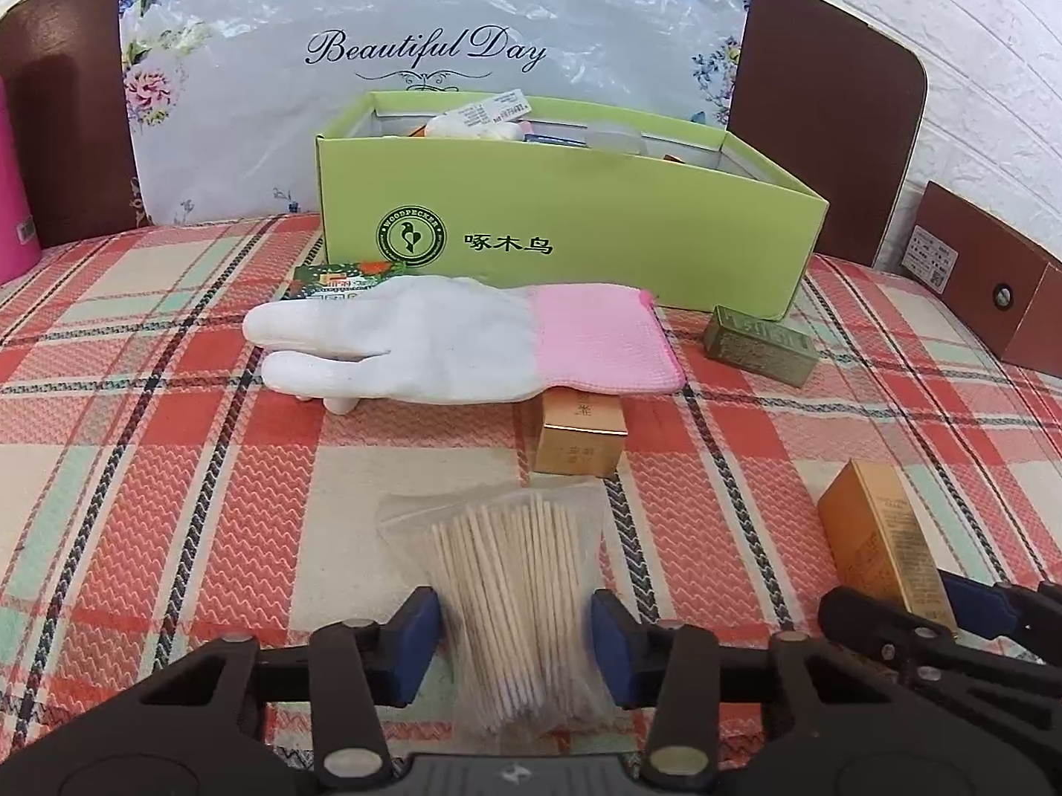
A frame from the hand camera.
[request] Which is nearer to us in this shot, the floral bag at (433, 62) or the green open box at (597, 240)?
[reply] the green open box
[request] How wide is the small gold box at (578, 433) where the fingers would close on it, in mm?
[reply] 33 mm
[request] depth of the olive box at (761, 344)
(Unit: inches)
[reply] 10.4 in
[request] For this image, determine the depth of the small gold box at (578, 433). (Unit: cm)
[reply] 19.3 cm
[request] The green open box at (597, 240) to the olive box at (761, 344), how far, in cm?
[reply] 10.2 cm
